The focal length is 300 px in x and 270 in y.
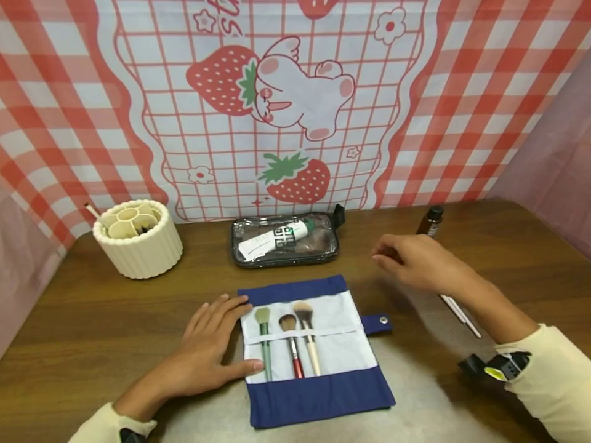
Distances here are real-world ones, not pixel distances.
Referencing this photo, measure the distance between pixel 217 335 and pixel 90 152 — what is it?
0.401 meters

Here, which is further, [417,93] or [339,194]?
[339,194]

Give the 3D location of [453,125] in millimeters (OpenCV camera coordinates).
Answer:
(297, -202, 583)

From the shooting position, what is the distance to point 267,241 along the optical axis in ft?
1.889

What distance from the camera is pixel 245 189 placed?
0.596 meters

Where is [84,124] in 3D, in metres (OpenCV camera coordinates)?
(-0.331, -0.170, 0.446)

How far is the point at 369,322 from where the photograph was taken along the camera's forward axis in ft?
1.535

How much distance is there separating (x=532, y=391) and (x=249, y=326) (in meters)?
0.347

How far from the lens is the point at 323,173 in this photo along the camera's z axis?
59.1cm

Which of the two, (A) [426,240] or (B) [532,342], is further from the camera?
(A) [426,240]

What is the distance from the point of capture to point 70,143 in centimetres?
47.0

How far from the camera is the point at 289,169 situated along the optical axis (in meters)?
0.571

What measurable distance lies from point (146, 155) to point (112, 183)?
10.4 cm

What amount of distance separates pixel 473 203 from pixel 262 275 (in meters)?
0.541

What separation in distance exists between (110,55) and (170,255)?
1.148 ft

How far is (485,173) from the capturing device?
67.7 centimetres

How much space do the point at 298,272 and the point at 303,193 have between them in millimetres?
189

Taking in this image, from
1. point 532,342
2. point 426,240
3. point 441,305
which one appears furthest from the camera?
point 441,305

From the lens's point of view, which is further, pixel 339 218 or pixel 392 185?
pixel 392 185

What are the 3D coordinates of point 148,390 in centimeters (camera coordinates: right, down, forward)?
(-16.6, 21.2, 32.4)

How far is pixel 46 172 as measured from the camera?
1.637 ft

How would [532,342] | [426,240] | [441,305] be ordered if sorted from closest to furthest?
[532,342], [426,240], [441,305]

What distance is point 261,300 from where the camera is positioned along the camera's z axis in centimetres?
50.6
